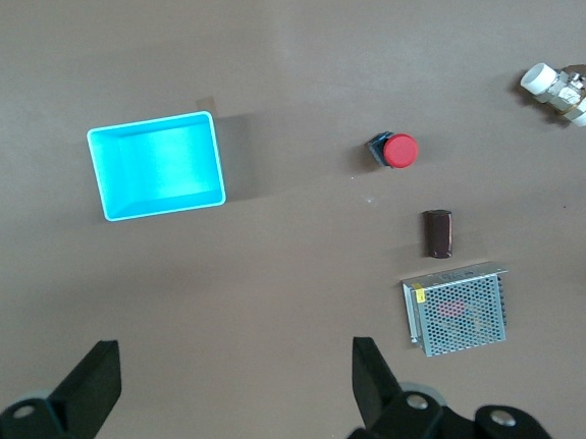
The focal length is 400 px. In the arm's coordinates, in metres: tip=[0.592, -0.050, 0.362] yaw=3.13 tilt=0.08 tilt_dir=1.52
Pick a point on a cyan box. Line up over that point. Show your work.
Cyan box: pixel (156, 166)
Where the gripper would land: (256, 198)
Error right in the image ≈ -0.131 m
Error up in the image ≈ 0.045 m
Image right, in the arm's axes = (cos(yaw), sin(yaw)) = (cos(3.13), sin(3.13)) = (-1.000, 0.012)
Image up, in the arm's axes = (-sin(yaw), cos(yaw)) = (-0.012, -1.000)
Move = error right * image right + error up * image up = -0.131 * (-1.000, 0.012) + 0.045 * (-0.012, -1.000) = (0.130, -0.047) m
Goal = tip + move = (0.592, -0.050) + (0.130, -0.047) = (0.722, -0.097) m
Distance to move = sqrt(0.130^2 + (-0.047)^2) = 0.138 m
Lined up already (within 0.02 m)? 0.138 >= 0.02, so no
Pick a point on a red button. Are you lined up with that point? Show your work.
Red button: pixel (398, 151)
Where the gripper would land: (256, 198)
Error right in the image ≈ 0.163 m
Error up in the image ≈ 0.065 m
Image right, in the arm's axes = (cos(yaw), sin(yaw)) = (cos(3.13), sin(3.13)) = (-1.000, 0.012)
Image up, in the arm's axes = (-sin(yaw), cos(yaw)) = (-0.012, -1.000)
Move = error right * image right + error up * image up = 0.163 * (-1.000, 0.012) + 0.065 * (-0.012, -1.000) = (-0.164, -0.063) m
Goal = tip + move = (0.592, -0.050) + (-0.164, -0.063) = (0.428, -0.113) m
Distance to move = sqrt((-0.164)^2 + (-0.063)^2) = 0.176 m
Lined up (within 0.02 m)? 0.176 >= 0.02, so no
